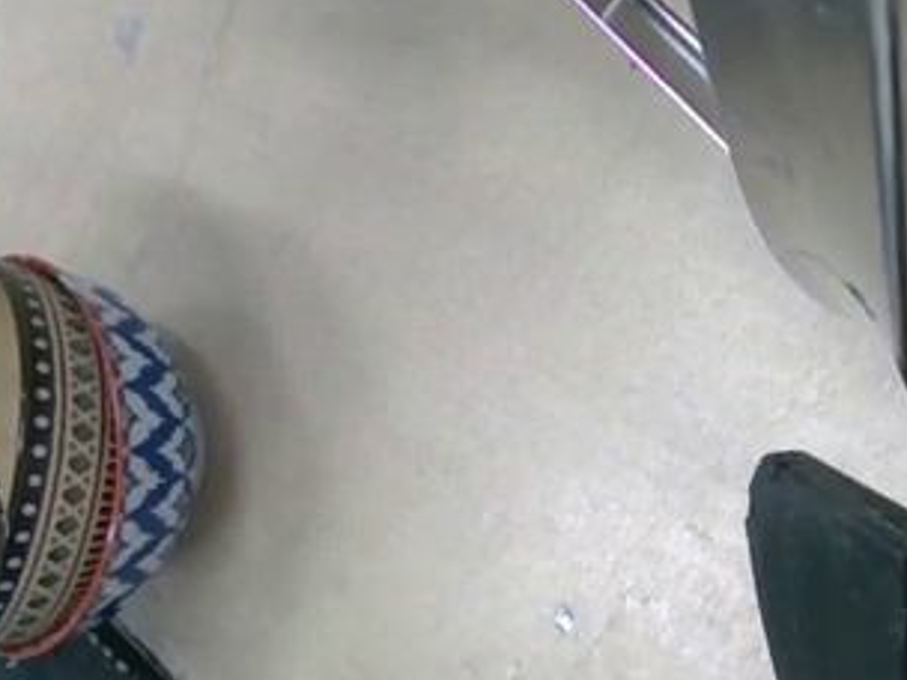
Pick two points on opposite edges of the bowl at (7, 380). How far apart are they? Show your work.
True size: about 10.3 cm
Opposite edges: (2, 651), (15, 266)
Size in pixels = sqrt((15 - 2)^2 + (651 - 266)^2) = 385 px
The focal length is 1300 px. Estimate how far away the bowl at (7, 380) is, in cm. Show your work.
Distance from the camera = focal length * true size / size in pixels = 1300 * 10.3 / 385 = 34.8 cm
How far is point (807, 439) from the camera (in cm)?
26.5
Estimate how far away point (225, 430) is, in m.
0.397
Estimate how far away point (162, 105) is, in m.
0.426
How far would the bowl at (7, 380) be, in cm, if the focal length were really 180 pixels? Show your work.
Distance from the camera = focal length * true size / size in pixels = 180 * 10.3 / 385 = 4.8 cm
